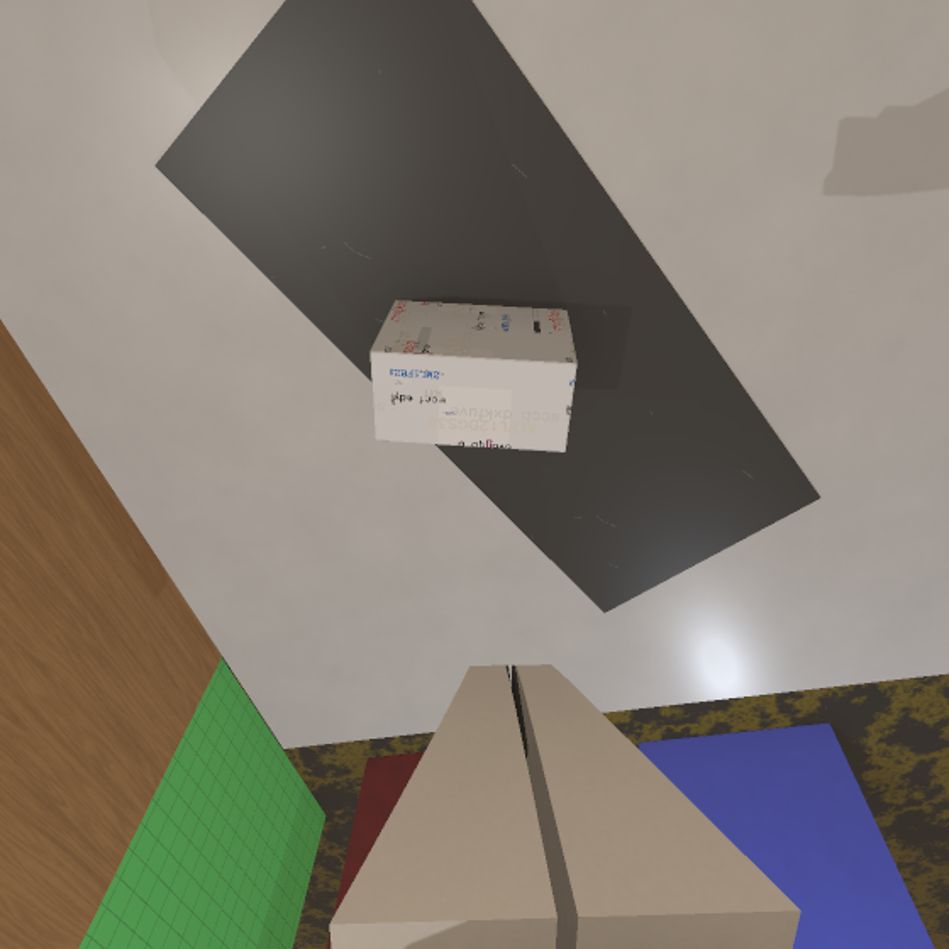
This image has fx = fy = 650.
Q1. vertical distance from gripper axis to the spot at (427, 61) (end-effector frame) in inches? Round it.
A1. up 7 inches

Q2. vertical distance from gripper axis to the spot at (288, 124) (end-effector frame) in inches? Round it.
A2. up 6 inches

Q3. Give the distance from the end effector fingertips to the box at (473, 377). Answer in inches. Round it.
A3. ~11 inches

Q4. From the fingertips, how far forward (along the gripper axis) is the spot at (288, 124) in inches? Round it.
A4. ~14 inches

